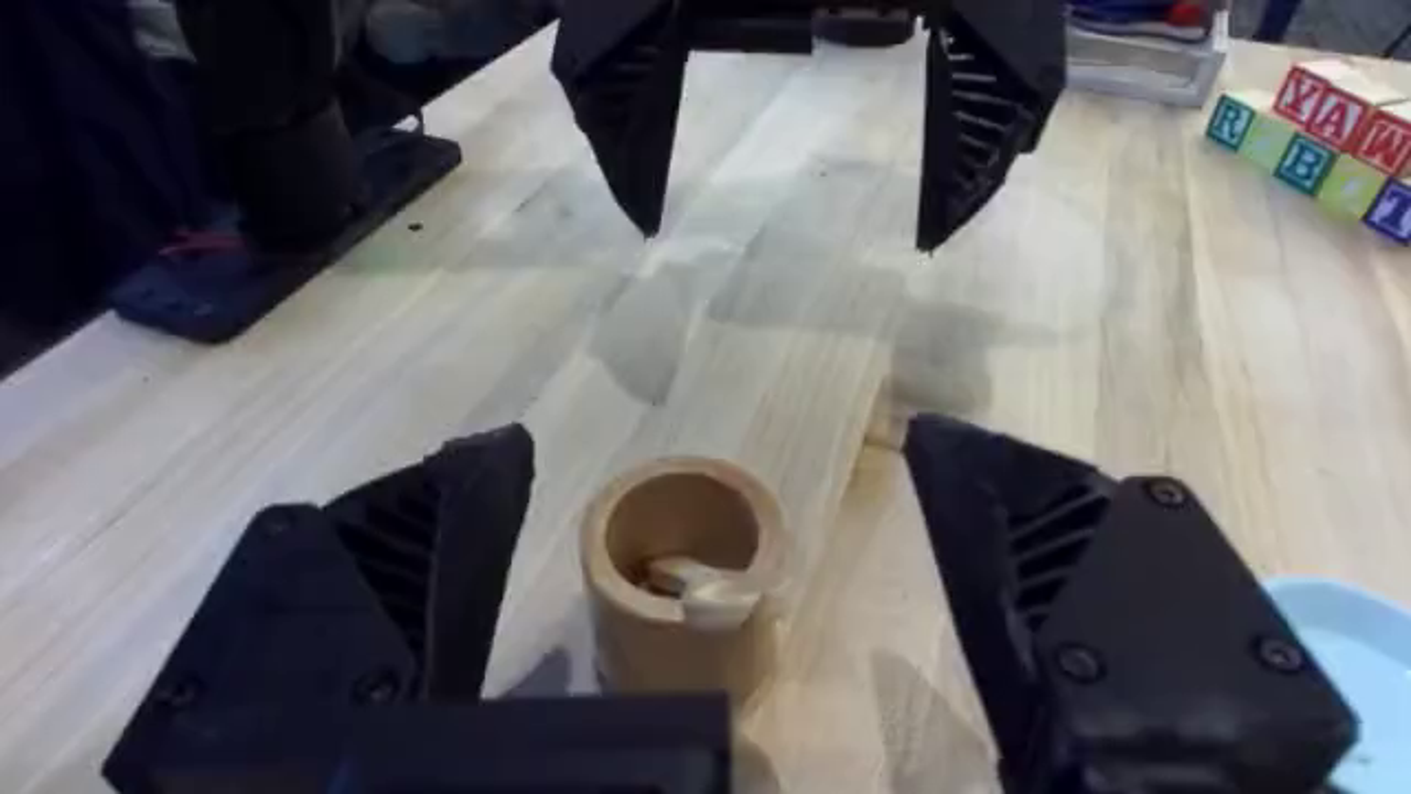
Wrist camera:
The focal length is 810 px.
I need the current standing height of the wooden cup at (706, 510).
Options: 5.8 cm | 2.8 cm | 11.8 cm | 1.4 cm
5.8 cm
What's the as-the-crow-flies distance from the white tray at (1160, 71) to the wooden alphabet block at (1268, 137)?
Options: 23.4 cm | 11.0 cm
11.0 cm
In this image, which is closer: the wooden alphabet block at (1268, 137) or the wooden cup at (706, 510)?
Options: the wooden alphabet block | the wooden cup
the wooden cup
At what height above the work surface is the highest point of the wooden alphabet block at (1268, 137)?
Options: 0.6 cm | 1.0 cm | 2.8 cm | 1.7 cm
2.8 cm
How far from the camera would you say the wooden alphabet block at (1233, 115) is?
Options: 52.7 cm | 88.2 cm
52.7 cm
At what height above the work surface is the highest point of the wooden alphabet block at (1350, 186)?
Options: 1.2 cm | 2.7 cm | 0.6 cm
2.7 cm
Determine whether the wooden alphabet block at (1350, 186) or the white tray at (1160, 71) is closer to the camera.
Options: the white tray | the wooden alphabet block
the wooden alphabet block
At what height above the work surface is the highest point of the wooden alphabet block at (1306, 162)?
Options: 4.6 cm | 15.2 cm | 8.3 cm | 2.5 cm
2.5 cm
